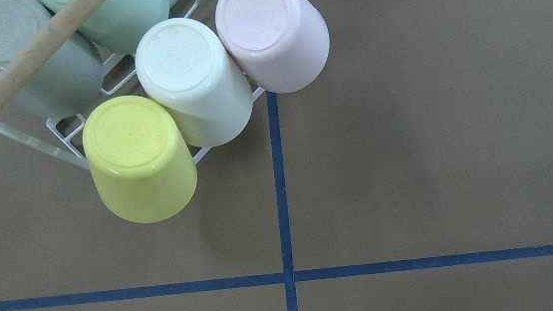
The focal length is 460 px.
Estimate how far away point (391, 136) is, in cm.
44.6
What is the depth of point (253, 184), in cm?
44.2
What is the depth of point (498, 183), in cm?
44.0
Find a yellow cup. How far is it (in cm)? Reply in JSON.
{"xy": [138, 155], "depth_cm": 29.0}
